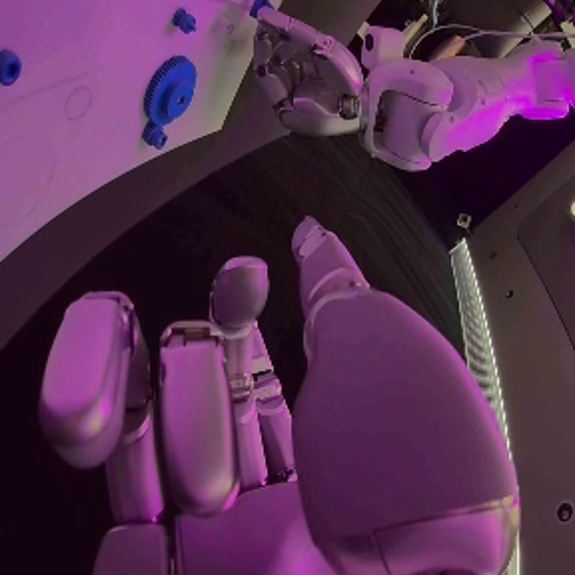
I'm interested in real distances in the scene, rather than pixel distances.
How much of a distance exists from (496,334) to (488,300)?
0.358 metres

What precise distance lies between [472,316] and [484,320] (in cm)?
14.6

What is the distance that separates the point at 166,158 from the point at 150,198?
0.055 meters

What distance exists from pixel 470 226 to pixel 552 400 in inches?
81.64

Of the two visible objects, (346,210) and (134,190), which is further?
(346,210)

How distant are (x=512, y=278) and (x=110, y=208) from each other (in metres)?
2.468

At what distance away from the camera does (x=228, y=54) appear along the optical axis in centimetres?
28.0

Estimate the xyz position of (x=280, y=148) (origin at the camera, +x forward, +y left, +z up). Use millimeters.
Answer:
(1517, 48, 653)

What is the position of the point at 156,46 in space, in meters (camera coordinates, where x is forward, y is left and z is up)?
(0.185, 0.114, 0.166)

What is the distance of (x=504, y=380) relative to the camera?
129.5 centimetres

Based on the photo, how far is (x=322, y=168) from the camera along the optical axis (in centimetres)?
172.8

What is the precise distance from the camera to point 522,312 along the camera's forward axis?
1445 millimetres

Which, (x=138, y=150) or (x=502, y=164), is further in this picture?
(x=502, y=164)

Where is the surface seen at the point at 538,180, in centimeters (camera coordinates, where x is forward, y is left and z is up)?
(202.1, -262.4, 101.1)

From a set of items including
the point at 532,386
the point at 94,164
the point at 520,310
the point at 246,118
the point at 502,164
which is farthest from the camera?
the point at 502,164

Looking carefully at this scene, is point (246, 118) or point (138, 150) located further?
point (246, 118)

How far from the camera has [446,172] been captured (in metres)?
2.566

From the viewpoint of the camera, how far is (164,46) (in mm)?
193

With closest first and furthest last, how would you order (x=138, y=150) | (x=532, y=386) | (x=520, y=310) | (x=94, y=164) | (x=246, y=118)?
1. (x=94, y=164)
2. (x=138, y=150)
3. (x=246, y=118)
4. (x=532, y=386)
5. (x=520, y=310)

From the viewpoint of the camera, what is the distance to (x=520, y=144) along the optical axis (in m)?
2.100

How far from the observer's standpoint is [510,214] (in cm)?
216.7

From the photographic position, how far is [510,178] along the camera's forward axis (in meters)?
2.262

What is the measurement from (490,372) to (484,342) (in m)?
0.250
